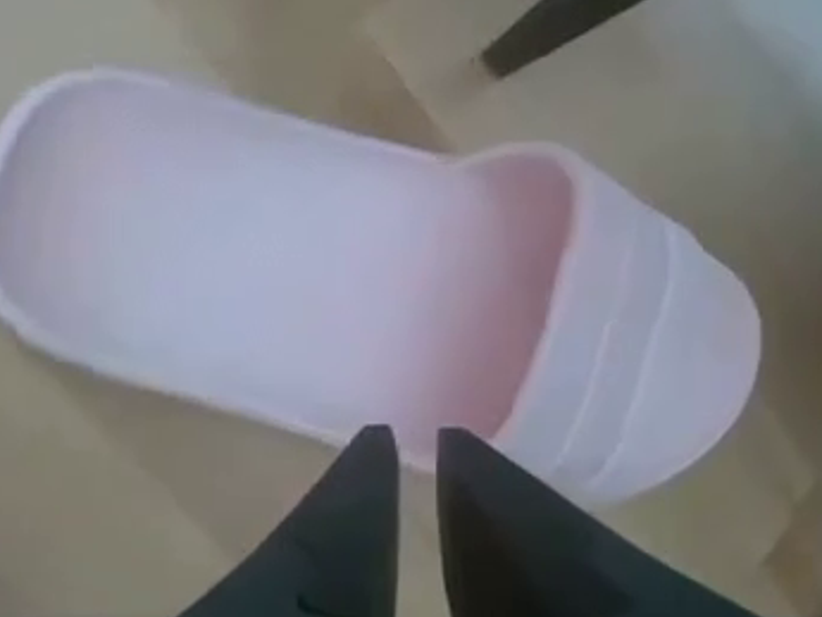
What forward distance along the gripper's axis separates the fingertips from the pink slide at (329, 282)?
10 centimeters.
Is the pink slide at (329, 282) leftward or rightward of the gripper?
Confirmed: left.
